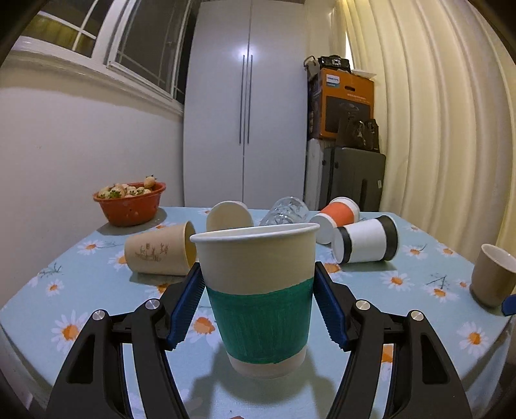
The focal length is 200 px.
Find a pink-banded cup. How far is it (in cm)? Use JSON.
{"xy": [229, 219], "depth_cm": 30.7}
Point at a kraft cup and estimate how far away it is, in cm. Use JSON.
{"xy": [161, 250], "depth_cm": 20.2}
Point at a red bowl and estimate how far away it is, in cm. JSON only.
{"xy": [131, 203], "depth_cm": 33.7}
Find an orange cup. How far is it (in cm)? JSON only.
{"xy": [335, 218], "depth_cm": 32.2}
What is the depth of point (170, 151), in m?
1.330
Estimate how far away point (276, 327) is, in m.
0.087
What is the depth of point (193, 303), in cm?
9.0
